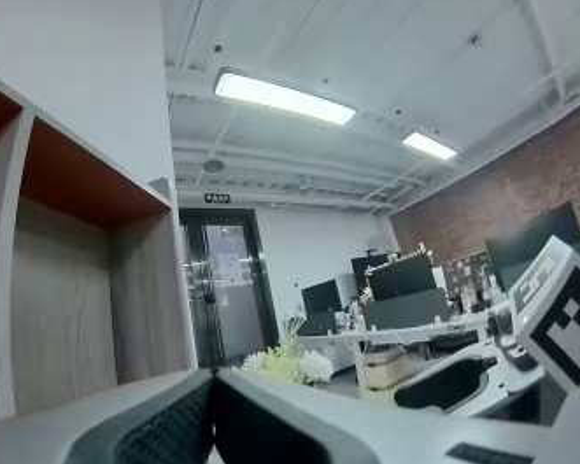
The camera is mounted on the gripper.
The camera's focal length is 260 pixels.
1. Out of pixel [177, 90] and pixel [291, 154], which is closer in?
pixel [177, 90]
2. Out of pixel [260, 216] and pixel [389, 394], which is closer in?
pixel [389, 394]
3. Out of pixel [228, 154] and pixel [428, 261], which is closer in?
pixel [428, 261]
